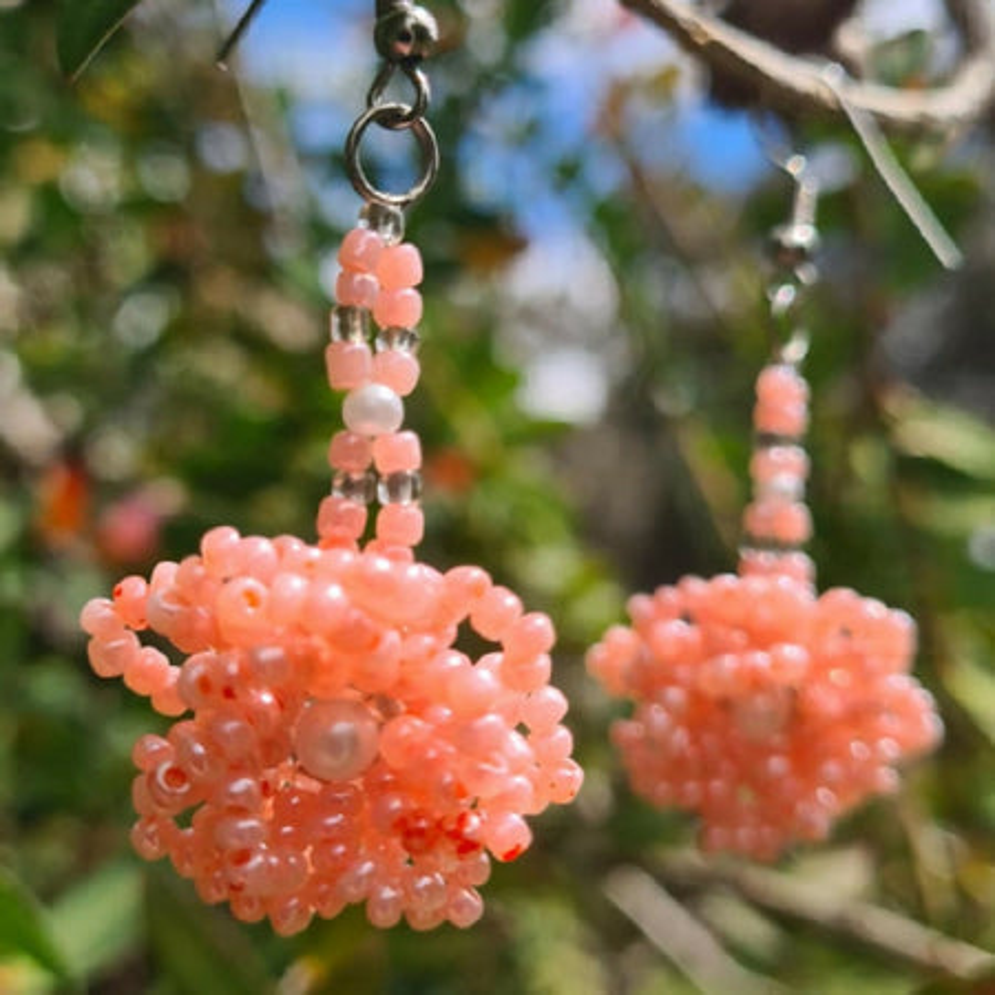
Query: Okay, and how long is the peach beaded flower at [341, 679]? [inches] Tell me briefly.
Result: I'd say 1.4 in.
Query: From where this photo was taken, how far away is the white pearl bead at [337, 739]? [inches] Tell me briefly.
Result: Roughly 4.2 in.
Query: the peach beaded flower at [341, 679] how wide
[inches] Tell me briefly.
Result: About 0.9 in.
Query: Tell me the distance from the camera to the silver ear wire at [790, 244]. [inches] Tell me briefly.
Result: I'd say 5.8 in.
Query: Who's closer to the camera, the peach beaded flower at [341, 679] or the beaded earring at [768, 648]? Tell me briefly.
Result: The peach beaded flower, I think.
